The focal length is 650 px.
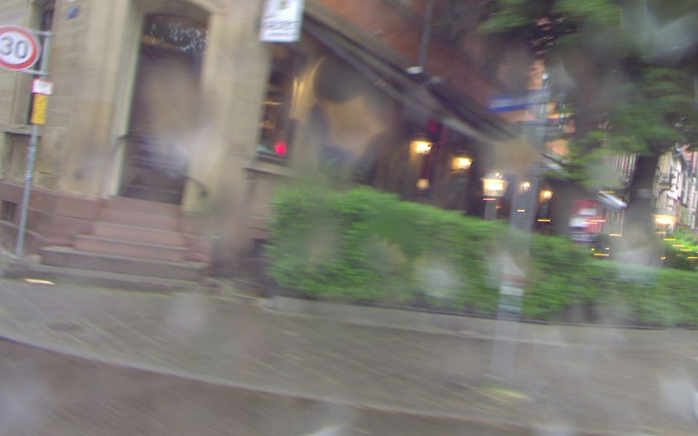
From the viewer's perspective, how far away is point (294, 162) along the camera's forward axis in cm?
1140

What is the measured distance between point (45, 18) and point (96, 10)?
0.72m

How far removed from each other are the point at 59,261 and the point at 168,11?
389 cm

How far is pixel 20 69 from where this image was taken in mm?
9917

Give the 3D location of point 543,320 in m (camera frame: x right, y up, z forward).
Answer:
(2.82, -1.45, 9.11)

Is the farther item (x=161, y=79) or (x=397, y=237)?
(x=161, y=79)

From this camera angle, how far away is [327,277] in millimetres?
8643

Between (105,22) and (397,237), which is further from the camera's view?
(105,22)

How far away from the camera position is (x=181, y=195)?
10.6 m

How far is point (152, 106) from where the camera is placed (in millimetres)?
10580

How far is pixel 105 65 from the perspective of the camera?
9.83 m

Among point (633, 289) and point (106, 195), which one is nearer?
point (633, 289)

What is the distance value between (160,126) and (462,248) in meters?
5.08

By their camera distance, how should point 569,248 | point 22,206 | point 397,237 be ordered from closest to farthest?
point 397,237 < point 569,248 < point 22,206

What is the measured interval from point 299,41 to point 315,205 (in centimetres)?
353

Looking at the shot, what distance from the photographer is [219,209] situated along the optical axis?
32.8ft

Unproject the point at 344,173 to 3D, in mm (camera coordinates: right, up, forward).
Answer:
(-53, 821, 12562)

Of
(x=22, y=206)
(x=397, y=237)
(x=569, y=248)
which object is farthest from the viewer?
(x=22, y=206)

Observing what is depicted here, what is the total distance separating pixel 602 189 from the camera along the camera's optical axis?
9.39 m

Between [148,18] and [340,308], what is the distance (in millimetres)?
5247

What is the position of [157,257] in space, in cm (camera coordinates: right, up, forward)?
(-258, -52, 955)

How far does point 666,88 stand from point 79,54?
28.1 feet

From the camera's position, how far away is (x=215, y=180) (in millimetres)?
9880
